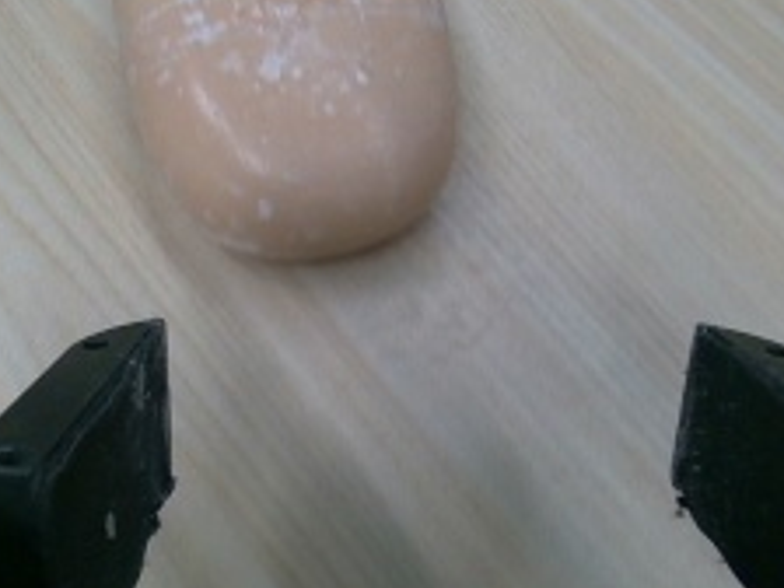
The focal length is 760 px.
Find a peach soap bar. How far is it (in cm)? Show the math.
Position in the image: (285, 57)
Edge pixels: (124, 77), (456, 77)
Size in the image = 456 - 124 = 332 px
Real size: about 5.7 cm
Distance from the camera = focal length * real size / size in the image = 760 * 5.7 / 332 = 13.0 cm
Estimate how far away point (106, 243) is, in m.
0.141
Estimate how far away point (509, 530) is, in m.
0.132
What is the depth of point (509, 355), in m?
0.140
